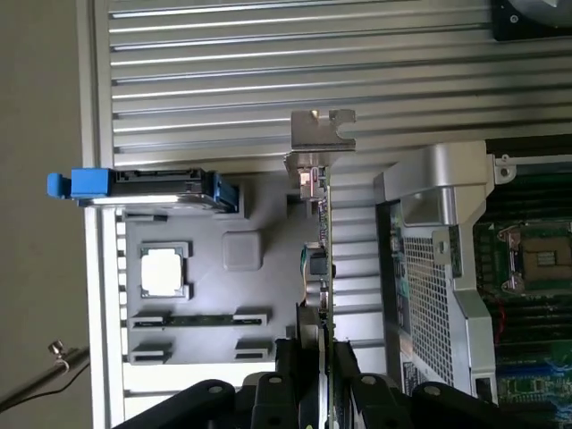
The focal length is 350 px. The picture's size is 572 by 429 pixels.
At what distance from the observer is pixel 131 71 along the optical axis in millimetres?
415

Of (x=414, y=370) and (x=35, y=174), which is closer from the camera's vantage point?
(x=414, y=370)

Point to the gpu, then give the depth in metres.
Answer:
(323, 267), 0.135 metres

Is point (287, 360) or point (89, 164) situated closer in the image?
point (287, 360)

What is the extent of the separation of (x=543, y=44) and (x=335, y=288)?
38.0 centimetres

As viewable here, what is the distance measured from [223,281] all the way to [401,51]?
0.338 meters

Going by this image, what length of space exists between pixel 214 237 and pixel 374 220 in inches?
7.20

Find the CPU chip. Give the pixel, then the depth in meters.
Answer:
[164,271], 0.382 meters

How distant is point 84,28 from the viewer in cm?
41.6

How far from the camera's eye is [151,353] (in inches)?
14.55

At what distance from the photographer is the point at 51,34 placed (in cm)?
132.8

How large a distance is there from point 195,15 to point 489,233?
1.379 feet

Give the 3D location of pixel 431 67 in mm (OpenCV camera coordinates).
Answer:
(172, -178, 412)

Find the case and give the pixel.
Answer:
(429, 267)

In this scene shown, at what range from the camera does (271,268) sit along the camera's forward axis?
39.6cm

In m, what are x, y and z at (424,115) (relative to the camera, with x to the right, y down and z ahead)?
(0.163, -0.120, 0.409)

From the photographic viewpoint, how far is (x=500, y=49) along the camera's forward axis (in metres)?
0.413

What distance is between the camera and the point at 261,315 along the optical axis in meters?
0.369

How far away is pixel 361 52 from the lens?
1.350 feet

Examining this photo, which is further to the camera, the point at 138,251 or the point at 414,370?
the point at 138,251

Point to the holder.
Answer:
[222, 249]
